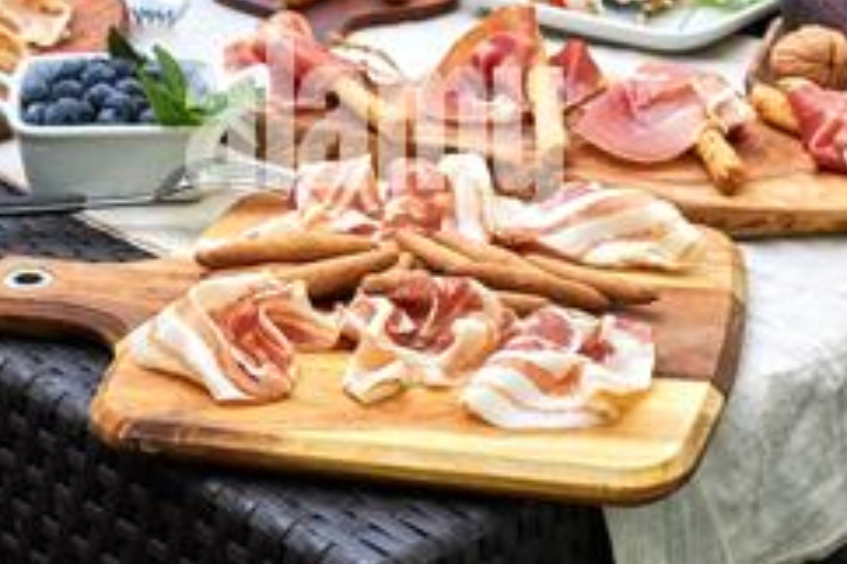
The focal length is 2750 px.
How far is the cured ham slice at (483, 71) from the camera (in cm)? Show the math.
Endpoints: (425, 111), (533, 10)
Real span ≈ 11.1 cm
Span in pixels = √((533 − 425)² + (111 − 10)²) = 148 px
Distance = focal length × real span ÷ span in pixels = 2750 × 11.1 ÷ 148 = 206.2 cm
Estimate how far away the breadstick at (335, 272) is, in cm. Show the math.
Endpoints: (274, 274), (400, 251)
Real span ≈ 8.2 cm
Span in pixels = √((400 − 274)² + (274 − 251)²) = 128 px
Distance = focal length × real span ÷ span in pixels = 2750 × 8.2 ÷ 128 = 176.2 cm
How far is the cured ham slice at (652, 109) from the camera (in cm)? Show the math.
Endpoints: (587, 143), (723, 76)
Real span ≈ 10.9 cm
Span in pixels = √((723 − 587)² + (143 − 76)²) = 152 px
Distance = focal length × real span ÷ span in pixels = 2750 × 10.9 ÷ 152 = 197.2 cm
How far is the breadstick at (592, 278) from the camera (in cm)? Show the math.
Endpoints: (528, 260), (659, 295)
Real span ≈ 8.6 cm
Span in pixels = √((659 − 528)² + (295 − 260)²) = 136 px
Distance = focal length × real span ÷ span in pixels = 2750 × 8.6 ÷ 136 = 173.9 cm
